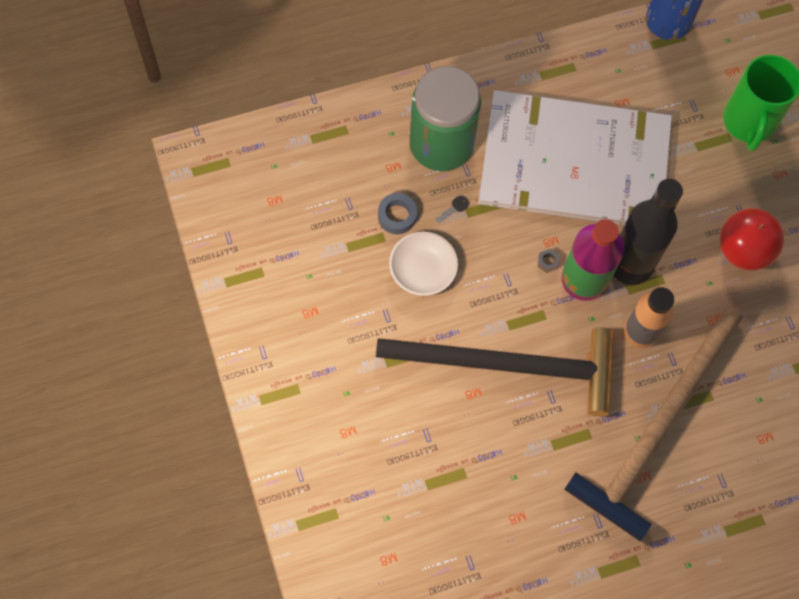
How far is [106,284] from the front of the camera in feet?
8.730

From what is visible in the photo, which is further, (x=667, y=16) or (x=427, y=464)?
(x=667, y=16)

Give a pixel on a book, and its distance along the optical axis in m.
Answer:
[572, 157], 1.738 m

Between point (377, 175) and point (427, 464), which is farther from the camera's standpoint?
point (377, 175)

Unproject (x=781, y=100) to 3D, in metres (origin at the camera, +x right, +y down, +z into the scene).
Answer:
(0.516, -0.269, 1.747)

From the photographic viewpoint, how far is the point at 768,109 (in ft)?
5.501

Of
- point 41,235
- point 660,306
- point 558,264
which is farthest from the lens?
point 41,235

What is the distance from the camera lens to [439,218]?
1.714 meters

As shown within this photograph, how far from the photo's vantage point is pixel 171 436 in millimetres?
2556

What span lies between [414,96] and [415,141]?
0.246 ft

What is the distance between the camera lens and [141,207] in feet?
8.927

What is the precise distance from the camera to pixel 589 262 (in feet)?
5.161

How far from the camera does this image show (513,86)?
5.864 feet

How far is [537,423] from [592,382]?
0.281 ft

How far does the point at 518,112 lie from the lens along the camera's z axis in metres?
1.759

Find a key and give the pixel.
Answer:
[454, 207]

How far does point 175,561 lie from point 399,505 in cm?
101.6

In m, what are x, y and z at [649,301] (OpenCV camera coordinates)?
(0.300, 0.002, 1.554)

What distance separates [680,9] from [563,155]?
252 millimetres
